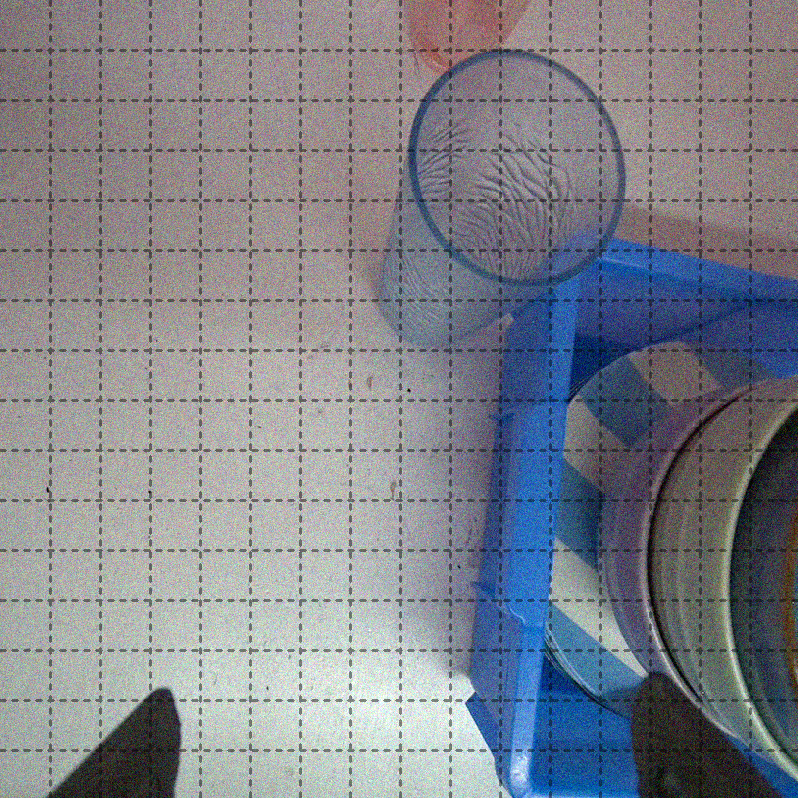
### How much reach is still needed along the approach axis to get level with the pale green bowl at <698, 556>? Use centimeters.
around 8.1 centimeters

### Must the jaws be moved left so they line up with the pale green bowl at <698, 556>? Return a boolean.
false

